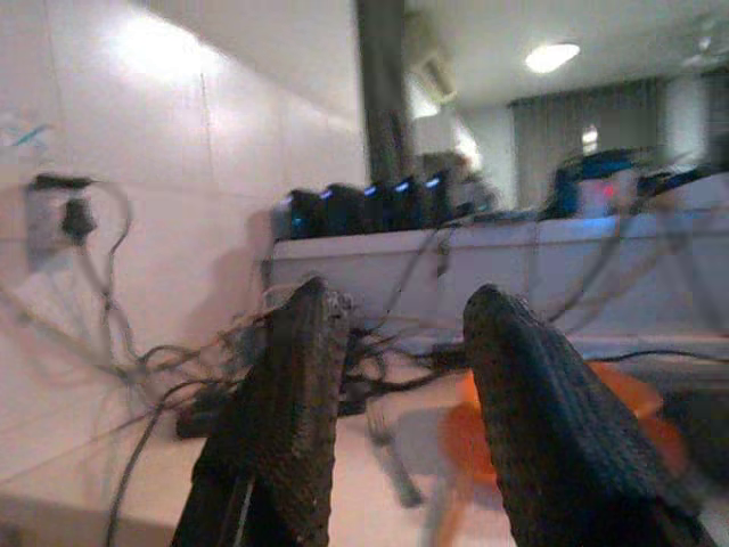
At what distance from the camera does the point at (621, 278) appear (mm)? 714 mm
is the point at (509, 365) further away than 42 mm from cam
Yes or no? yes
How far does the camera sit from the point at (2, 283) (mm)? 517 mm
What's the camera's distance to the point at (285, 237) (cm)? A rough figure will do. 100 cm
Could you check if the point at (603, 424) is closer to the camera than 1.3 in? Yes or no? no
